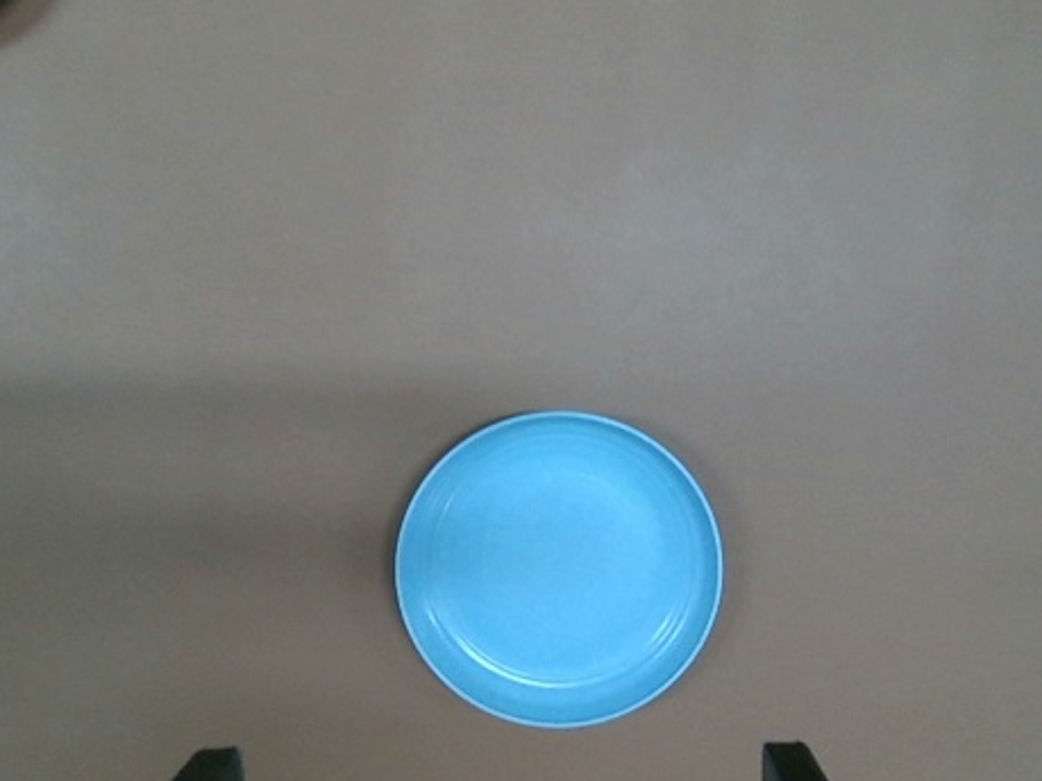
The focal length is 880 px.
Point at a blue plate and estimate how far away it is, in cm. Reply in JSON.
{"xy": [561, 568], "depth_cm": 54.6}
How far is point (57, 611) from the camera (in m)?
0.550
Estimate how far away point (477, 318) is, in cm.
52.9
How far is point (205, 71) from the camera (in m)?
0.507
